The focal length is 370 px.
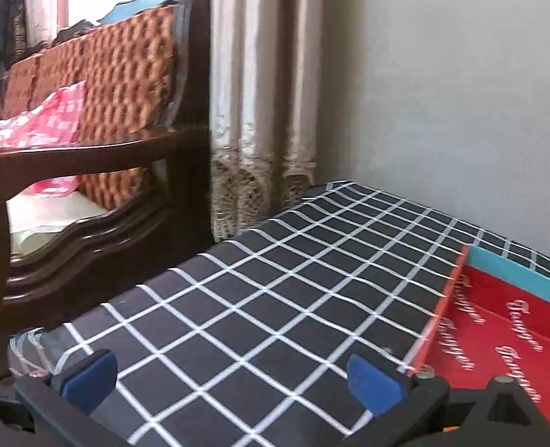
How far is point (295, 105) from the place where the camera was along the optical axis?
59.8 cm

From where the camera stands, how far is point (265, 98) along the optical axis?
22.57 inches

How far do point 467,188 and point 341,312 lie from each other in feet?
1.236

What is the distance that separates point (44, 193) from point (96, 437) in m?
0.905

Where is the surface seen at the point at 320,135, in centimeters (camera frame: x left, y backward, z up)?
(-9.0, -68.6, 16.9)

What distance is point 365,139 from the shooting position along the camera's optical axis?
63.4 centimetres

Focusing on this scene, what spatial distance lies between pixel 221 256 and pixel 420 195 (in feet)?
1.273

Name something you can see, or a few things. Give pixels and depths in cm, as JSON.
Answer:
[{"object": "red box", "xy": [507, 351], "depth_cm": 25.9}, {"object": "wooden armchair", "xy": [57, 170], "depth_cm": 47.1}]

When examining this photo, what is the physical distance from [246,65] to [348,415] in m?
0.521

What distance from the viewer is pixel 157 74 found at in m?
0.686

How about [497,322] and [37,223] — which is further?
[37,223]

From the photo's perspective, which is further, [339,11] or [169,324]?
[339,11]

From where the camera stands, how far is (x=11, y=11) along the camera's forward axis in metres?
1.311

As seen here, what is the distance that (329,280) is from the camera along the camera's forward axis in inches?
13.70

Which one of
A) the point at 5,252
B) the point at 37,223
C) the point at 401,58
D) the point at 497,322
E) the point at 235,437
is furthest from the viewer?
the point at 37,223

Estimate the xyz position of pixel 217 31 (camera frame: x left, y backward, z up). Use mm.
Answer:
(92, -579, 345)

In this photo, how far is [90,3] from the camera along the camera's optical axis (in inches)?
47.77

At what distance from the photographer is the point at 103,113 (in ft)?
2.640
